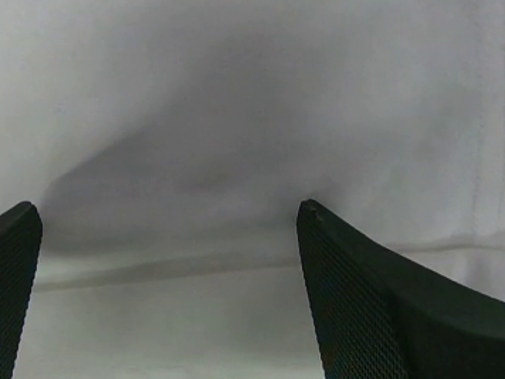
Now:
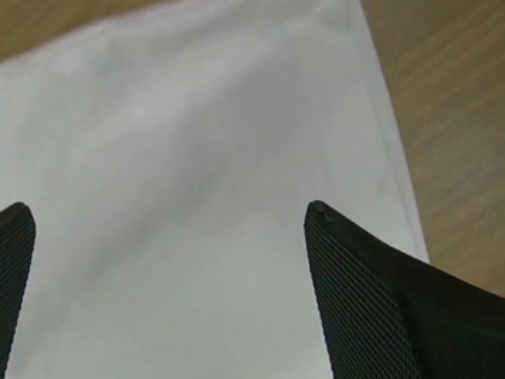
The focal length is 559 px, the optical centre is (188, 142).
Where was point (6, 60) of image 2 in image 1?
out of view
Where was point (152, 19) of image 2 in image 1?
out of view
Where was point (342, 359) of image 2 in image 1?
on the gripper
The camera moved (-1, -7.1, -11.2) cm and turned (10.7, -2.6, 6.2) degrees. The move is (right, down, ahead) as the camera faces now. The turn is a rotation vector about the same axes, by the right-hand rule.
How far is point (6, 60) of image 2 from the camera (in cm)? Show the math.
In image 1: out of view, so can't triangulate
Depth by eye ≈ 25.4 cm
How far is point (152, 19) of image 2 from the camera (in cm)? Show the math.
In image 1: out of view, so can't triangulate
Depth by eye ≈ 24.1 cm
